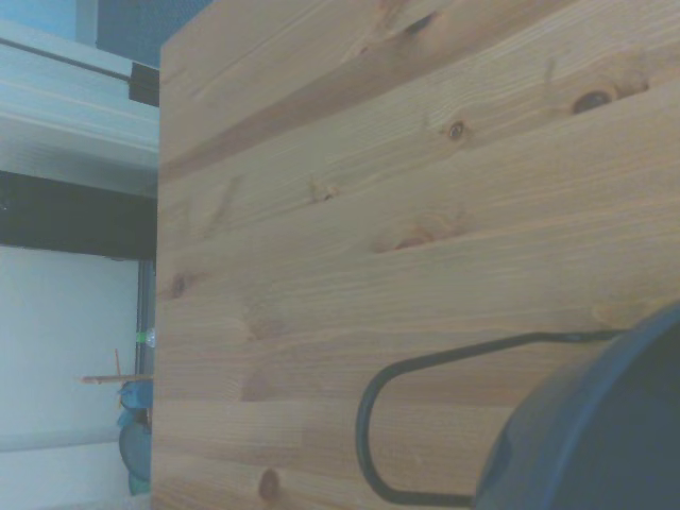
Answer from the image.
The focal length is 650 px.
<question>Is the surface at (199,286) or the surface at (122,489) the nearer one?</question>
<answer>The surface at (199,286).</answer>
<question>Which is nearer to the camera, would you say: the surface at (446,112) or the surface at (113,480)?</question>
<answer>The surface at (446,112).</answer>
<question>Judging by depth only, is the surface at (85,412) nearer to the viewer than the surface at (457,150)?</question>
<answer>No.</answer>
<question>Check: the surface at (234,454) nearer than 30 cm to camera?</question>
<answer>No.</answer>
